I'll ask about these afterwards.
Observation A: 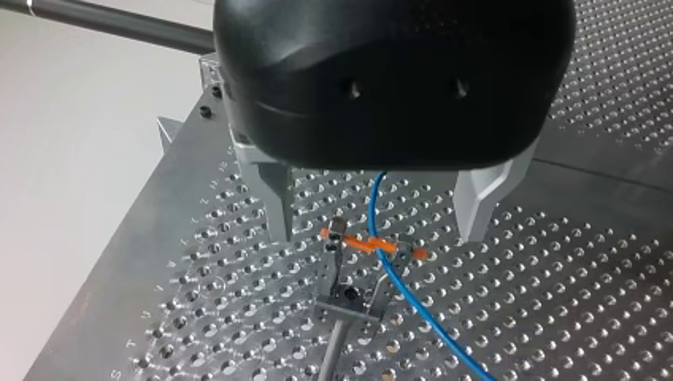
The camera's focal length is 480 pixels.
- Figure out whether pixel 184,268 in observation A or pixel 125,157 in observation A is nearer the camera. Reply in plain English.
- Between pixel 125,157 in observation A and pixel 184,268 in observation A, the one that comes first in depth is pixel 184,268 in observation A.
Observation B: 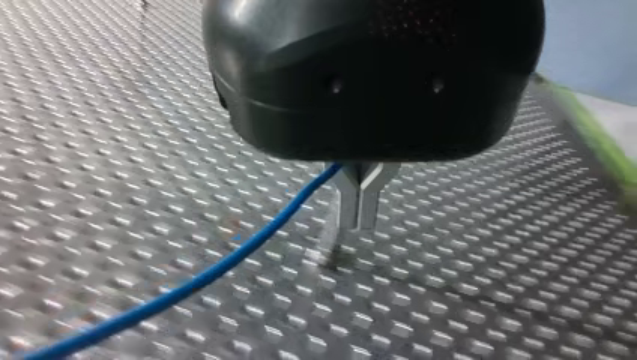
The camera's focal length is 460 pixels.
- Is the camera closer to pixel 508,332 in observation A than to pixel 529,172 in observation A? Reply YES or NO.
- YES
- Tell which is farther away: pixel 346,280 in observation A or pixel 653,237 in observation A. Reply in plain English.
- Between pixel 346,280 in observation A and pixel 653,237 in observation A, the greater distance from the camera belongs to pixel 653,237 in observation A.
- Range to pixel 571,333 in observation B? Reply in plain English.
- The z-distance from the camera to pixel 571,333 in observation B is 24.2cm.
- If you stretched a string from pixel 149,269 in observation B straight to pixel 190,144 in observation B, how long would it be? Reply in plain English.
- As the crow flies, pixel 149,269 in observation B to pixel 190,144 in observation B is 12.3cm.
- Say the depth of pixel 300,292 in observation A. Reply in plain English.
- Seen from the camera, pixel 300,292 in observation A lies at a depth of 34.1cm.
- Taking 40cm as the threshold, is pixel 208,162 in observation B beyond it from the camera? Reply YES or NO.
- NO
